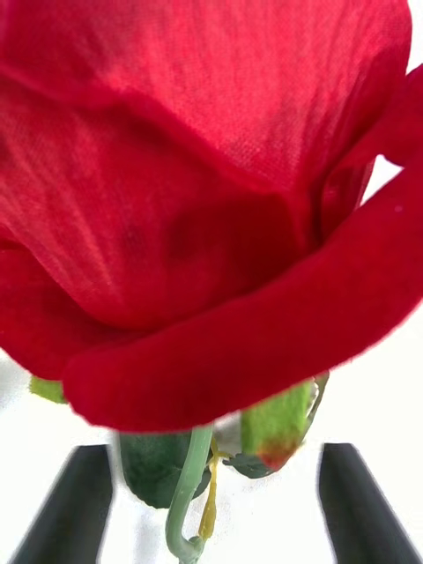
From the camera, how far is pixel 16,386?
4.0 inches
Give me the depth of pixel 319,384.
4.4 inches
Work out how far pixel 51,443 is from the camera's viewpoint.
4.2 inches
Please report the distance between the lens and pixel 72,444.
4.2 inches
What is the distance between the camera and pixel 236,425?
4.4 inches
